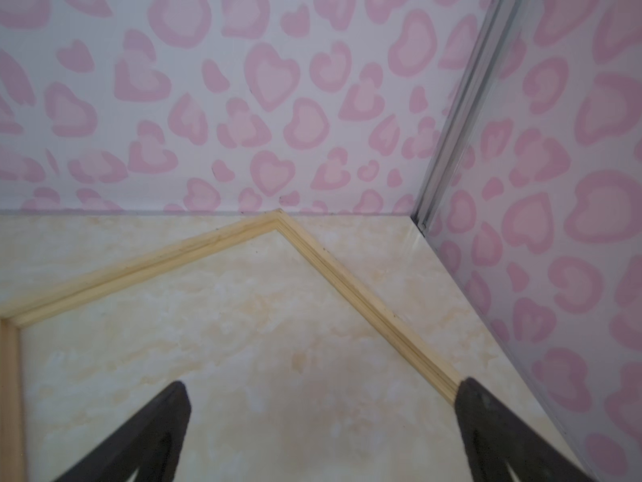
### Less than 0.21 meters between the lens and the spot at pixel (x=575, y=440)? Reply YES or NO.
NO

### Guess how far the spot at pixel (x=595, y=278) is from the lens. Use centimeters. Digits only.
29

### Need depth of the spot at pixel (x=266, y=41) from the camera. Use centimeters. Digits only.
34

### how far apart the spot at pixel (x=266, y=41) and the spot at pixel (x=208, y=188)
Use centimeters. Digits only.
22

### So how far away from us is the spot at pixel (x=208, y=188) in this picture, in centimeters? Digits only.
44

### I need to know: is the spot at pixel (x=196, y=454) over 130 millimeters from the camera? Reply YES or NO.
YES

